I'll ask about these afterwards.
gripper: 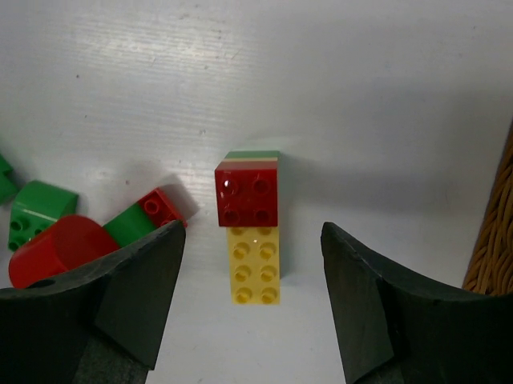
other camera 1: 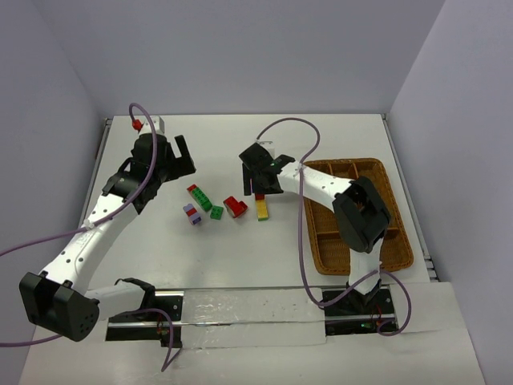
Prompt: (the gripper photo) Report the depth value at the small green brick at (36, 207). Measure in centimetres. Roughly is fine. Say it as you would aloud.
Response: twenty centimetres

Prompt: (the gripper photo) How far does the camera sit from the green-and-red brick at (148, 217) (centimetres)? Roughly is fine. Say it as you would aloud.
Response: twenty centimetres

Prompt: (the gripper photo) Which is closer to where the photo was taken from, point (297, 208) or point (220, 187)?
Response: point (220, 187)

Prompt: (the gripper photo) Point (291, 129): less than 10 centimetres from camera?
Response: no

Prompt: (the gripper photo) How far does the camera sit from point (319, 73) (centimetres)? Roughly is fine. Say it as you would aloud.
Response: eighteen centimetres

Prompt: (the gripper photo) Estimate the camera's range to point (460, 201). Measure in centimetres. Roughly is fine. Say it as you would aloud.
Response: twenty centimetres

